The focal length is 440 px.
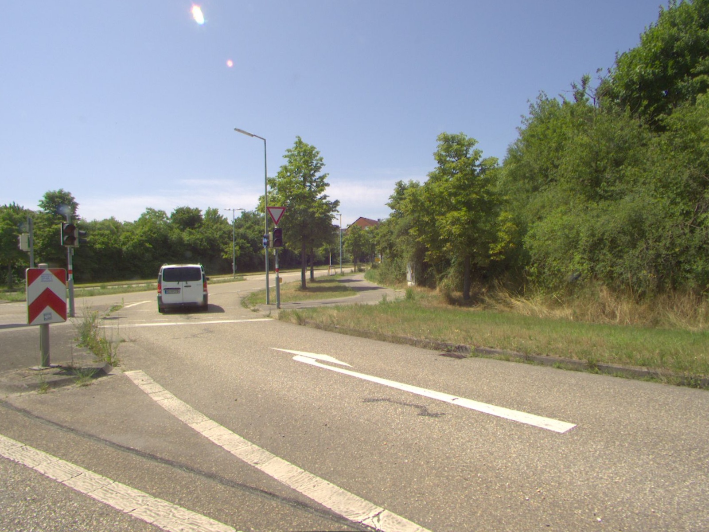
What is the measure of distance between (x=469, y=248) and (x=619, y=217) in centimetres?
478

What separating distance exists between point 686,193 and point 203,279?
52.4ft

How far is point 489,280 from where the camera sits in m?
19.8

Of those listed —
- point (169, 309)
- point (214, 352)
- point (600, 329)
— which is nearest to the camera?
point (214, 352)

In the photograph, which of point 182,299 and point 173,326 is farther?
point 182,299

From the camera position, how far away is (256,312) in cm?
1660

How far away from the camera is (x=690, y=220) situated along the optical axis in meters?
13.1

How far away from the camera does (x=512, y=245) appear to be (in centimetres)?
1573

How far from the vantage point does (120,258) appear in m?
57.8

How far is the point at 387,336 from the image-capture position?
956 centimetres

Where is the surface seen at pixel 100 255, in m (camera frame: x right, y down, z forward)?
(-33.01, -1.37, 55.05)

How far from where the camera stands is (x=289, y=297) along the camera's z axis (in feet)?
76.0

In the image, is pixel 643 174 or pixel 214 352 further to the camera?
pixel 643 174

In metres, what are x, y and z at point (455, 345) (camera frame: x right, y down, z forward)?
(1.93, 1.46, 8.44)

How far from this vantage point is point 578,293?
1418 centimetres

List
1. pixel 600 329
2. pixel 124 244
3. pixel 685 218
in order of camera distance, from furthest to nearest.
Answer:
pixel 124 244 → pixel 685 218 → pixel 600 329

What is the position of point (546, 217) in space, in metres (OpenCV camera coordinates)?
(7.92, -1.94, 18.47)

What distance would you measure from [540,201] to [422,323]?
38.8 ft

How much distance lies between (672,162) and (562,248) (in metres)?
3.83

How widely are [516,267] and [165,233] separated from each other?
58738 millimetres

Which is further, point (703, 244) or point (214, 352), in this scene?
point (703, 244)

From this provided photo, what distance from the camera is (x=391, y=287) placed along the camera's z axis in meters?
28.1

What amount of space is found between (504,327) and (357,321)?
3596mm
